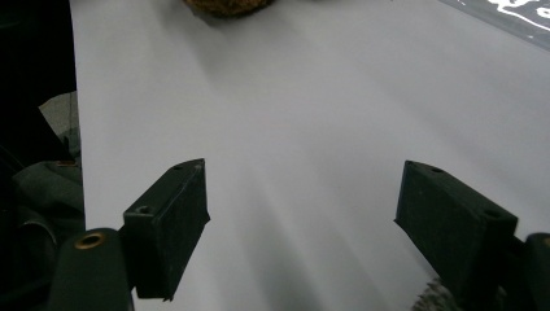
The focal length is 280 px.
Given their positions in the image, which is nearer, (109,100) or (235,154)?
(235,154)

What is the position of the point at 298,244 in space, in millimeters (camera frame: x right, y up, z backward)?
(12, -43, -135)

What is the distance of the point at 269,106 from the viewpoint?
0.197 m

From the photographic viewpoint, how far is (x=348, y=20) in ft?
0.797

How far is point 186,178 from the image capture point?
84 mm

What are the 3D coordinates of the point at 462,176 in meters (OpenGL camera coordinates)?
(0.093, -0.011, -0.139)

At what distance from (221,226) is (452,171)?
0.400 feet

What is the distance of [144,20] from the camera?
32.5 centimetres

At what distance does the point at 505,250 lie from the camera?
2.51 inches

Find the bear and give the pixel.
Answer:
(227, 5)

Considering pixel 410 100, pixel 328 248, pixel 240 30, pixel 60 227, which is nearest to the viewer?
pixel 328 248

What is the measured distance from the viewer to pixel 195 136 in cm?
19.4

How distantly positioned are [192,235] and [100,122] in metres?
0.186

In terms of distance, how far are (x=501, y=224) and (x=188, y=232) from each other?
0.258 ft

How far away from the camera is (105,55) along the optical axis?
0.292m

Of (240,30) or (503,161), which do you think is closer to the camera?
(503,161)

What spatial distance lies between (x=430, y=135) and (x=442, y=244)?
9.9cm

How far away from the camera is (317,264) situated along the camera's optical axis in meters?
0.128
